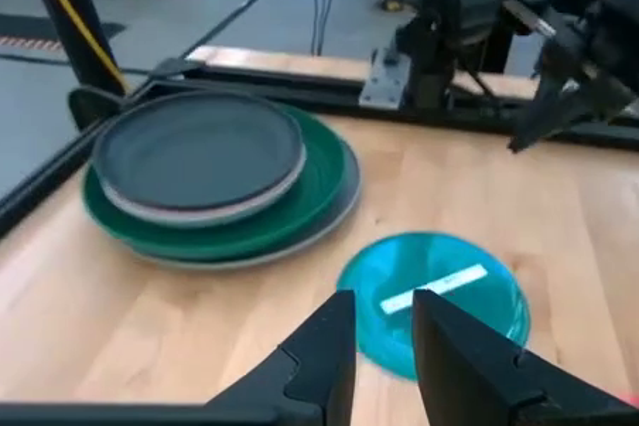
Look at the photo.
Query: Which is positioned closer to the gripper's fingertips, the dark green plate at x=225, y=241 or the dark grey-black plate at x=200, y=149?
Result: dark green plate
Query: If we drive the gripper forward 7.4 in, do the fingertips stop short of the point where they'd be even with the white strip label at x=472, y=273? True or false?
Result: True
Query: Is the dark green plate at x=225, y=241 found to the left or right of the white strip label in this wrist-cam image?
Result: left
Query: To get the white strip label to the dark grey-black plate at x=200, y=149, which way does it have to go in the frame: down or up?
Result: up
